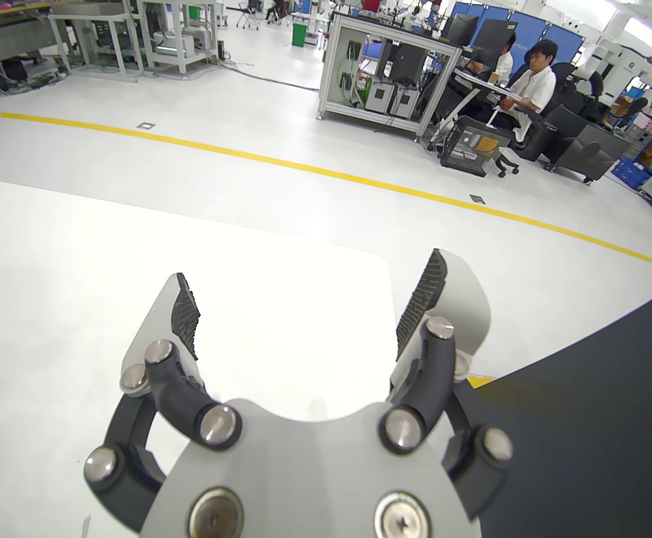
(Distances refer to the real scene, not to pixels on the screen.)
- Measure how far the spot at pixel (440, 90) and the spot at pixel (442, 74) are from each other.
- approximately 0.5 feet
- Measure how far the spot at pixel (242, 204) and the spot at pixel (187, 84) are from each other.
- approximately 8.0 feet
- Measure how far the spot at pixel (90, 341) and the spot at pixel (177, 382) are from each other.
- approximately 1.1 feet
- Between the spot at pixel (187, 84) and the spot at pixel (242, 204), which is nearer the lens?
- the spot at pixel (242, 204)
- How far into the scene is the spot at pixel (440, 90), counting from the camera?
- approximately 7.6 feet
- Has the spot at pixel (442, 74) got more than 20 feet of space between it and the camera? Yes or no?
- no
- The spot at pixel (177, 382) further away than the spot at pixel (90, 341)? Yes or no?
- no
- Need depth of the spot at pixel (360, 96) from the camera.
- approximately 8.2 feet
